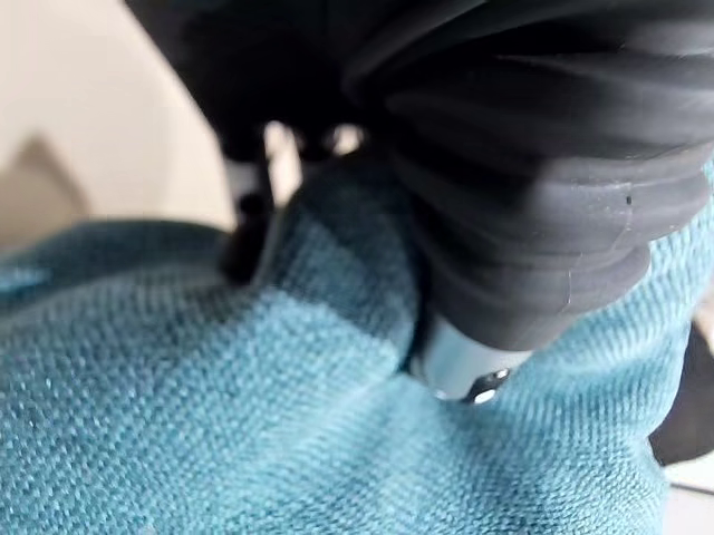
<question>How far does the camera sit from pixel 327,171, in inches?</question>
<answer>Approximately 3.2 in</answer>
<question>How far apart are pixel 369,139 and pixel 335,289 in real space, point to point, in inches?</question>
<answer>Approximately 1.6 in</answer>
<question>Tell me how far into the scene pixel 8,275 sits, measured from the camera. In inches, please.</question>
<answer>Approximately 2.9 in</answer>
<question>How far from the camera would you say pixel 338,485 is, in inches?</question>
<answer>Approximately 3.2 in</answer>
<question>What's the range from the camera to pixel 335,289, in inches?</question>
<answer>Approximately 2.7 in</answer>
